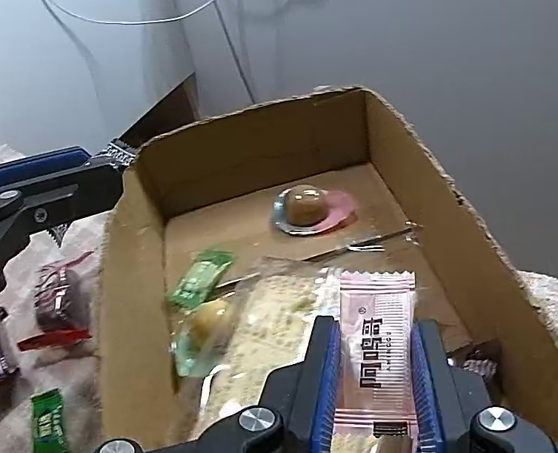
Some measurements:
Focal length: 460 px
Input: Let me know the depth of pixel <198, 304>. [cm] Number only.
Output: 25
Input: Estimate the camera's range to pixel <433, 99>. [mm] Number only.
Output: 582
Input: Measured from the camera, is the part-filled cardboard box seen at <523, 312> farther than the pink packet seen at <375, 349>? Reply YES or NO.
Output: YES.
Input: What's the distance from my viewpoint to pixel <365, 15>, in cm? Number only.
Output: 55
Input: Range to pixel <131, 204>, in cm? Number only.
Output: 27
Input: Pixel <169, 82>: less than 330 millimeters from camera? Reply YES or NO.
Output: NO.
